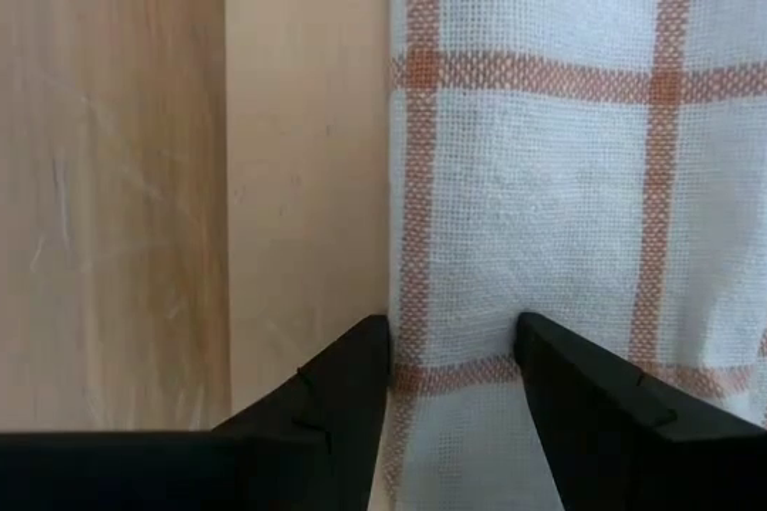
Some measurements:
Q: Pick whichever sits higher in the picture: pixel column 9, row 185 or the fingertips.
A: pixel column 9, row 185
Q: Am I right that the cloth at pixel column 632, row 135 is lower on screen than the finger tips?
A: no
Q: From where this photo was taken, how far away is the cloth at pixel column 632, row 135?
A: approx. 100 mm
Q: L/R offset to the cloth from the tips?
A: right 37 mm
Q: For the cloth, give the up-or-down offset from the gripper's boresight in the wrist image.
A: up 45 mm
